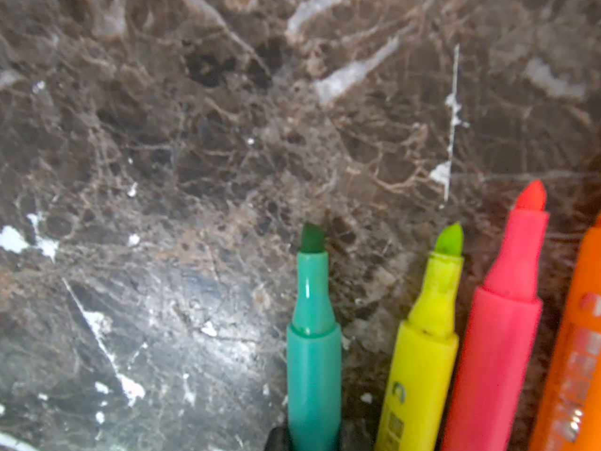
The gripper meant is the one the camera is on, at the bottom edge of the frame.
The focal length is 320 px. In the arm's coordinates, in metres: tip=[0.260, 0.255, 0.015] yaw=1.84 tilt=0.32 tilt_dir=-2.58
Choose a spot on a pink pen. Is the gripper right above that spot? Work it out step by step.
Pink pen: pixel (506, 311)
Where the gripper would land: (316, 444)
Offset right in the image ≈ 0.046 m
Offset up in the image ≈ 0.043 m
Image right, in the arm's axes = (cos(yaw), sin(yaw)) = (cos(1.84), sin(1.84)) = (-0.266, 0.964)
Image up, in the arm's axes = (-sin(yaw), cos(yaw)) = (-0.964, -0.266)
Move = offset right * image right + offset up * image up = 0.046 * (-0.266, 0.964) + 0.043 * (-0.964, -0.266) = (-0.054, 0.033) m
Target = tip + move = (0.260, 0.255) + (-0.054, 0.033) = (0.206, 0.288) m
Distance to move = sqrt((-0.054)^2 + 0.033^2) = 0.063 m
Lined up (within 0.02 m)? 0.063 >= 0.02, so no
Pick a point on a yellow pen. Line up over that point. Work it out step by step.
Yellow pen: pixel (427, 340)
Where the gripper would land: (316, 444)
Offset right in the image ≈ 0.028 m
Offset up in the image ≈ 0.036 m
Image right, in the arm's axes = (cos(yaw), sin(yaw)) = (cos(1.84), sin(1.84)) = (-0.266, 0.964)
Image up, in the arm's axes = (-sin(yaw), cos(yaw)) = (-0.964, -0.266)
Move = offset right * image right + offset up * image up = 0.028 * (-0.266, 0.964) + 0.036 * (-0.964, -0.266) = (-0.042, 0.017) m
Target = tip + move = (0.260, 0.255) + (-0.042, 0.017) = (0.218, 0.272) m
Distance to move = sqrt((-0.042)^2 + 0.017^2) = 0.045 m
Lined up before the move (within 0.02 m)? 0.045 >= 0.02, so no
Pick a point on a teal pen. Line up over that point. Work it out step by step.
Teal pen: pixel (314, 330)
Where the gripper would land: (316, 444)
Offset right in the image ≈ 0.000 m
Offset up in the image ≈ 0.037 m
Image right, in the arm's axes = (cos(yaw), sin(yaw)) = (cos(1.84), sin(1.84)) = (-0.266, 0.964)
Image up, in the arm's axes = (-sin(yaw), cos(yaw)) = (-0.964, -0.266)
Move = offset right * image right + offset up * image up = 0.000 * (-0.266, 0.964) + 0.037 * (-0.964, -0.266) = (-0.036, -0.010) m
Target = tip + move = (0.260, 0.255) + (-0.036, -0.010) = (0.224, 0.245) m
Distance to move = sqrt((-0.036)^2 + (-0.010)^2) = 0.037 m
Lined up before the move (within 0.02 m)? 0.037 >= 0.02, so no
